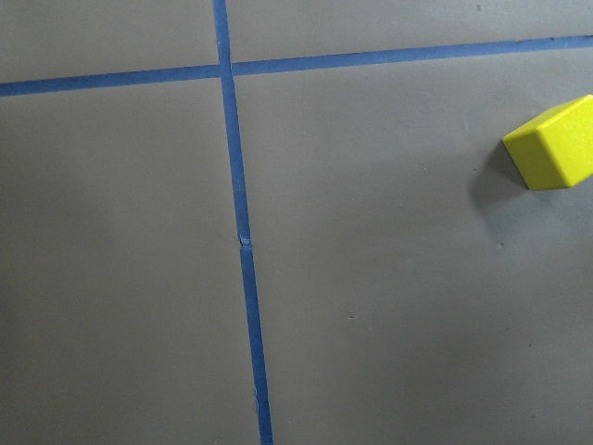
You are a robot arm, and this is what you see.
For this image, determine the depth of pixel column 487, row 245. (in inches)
13.8
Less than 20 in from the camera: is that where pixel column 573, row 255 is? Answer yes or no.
Yes.
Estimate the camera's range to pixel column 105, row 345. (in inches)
13.1
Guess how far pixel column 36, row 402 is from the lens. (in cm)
33.0
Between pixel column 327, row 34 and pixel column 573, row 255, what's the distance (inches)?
10.6
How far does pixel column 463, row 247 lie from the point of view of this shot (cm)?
35.0
